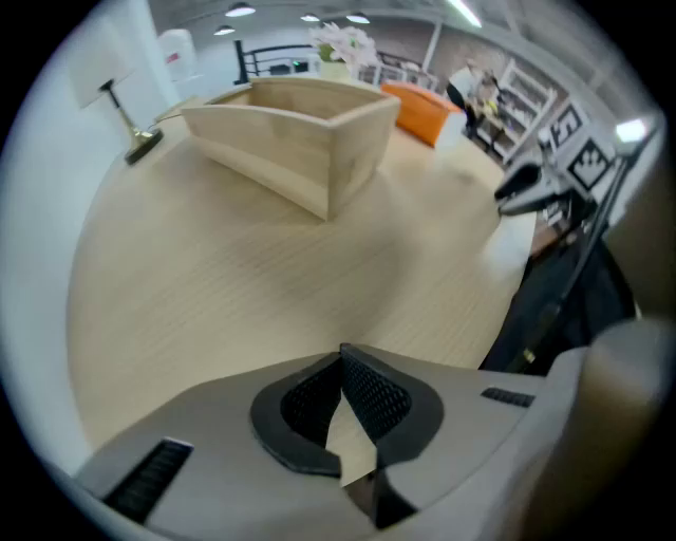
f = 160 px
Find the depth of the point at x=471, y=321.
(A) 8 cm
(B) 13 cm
B
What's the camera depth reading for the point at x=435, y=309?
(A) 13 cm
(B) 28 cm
A
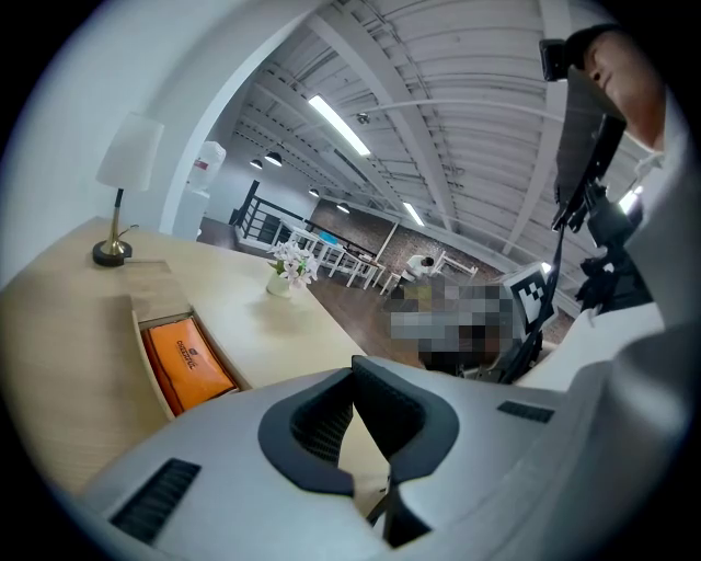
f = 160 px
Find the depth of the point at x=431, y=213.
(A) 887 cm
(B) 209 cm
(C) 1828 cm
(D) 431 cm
D
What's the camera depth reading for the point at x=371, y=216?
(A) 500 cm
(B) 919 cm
A
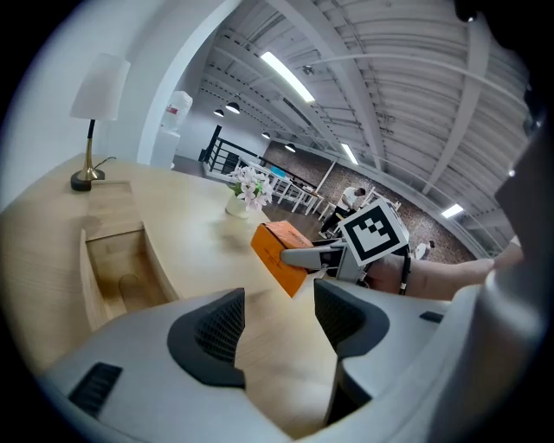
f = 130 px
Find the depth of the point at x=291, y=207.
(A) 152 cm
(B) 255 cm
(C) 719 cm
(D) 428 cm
D
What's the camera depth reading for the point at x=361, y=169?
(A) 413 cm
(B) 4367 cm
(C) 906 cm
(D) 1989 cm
A
